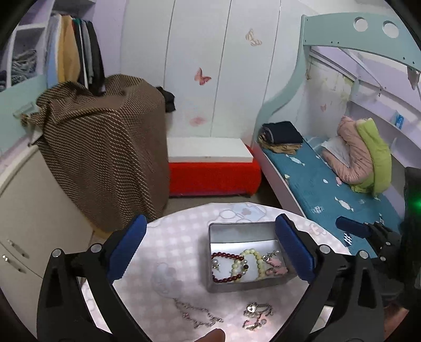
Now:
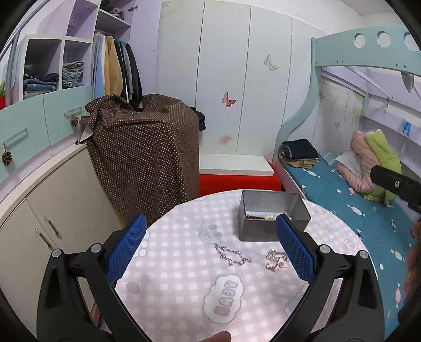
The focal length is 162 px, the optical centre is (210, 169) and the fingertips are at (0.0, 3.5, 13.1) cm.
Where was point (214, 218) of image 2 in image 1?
[172, 257]
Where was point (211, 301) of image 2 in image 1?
out of view
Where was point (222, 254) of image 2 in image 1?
[185, 314]
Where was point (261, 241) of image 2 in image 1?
[238, 291]
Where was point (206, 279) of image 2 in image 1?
out of view
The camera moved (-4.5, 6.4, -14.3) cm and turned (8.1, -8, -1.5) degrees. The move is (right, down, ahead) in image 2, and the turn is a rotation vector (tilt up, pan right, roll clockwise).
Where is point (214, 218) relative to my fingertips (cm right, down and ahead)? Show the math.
Match in image 1: (172, 257)
Lens distortion: too large to triangulate
Depth by eye ≈ 36.4 cm
Right of the camera ≈ 0.8 cm
Down from the camera ≈ 11.4 cm
Offset = (right, down, depth) − fingertips = (0.8, 11.4, 36.4) − (0.0, 3.5, 13.1) = (0.8, 7.9, 23.3) cm
If I closed now, would that point be between the fingertips? no
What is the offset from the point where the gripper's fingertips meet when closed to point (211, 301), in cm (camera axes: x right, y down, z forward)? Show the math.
Match in image 1: out of view, so can't triangulate
Depth by eye ≈ 19.2 cm
Right of the camera ≈ 0.2 cm
Down from the camera ≈ 20.8 cm
Offset = (right, down, depth) − fingertips = (0.2, 20.8, 19.2) − (0.0, 3.5, 13.1) = (0.2, 17.3, 6.1) cm
If I closed now, would that point be between the fingertips? no
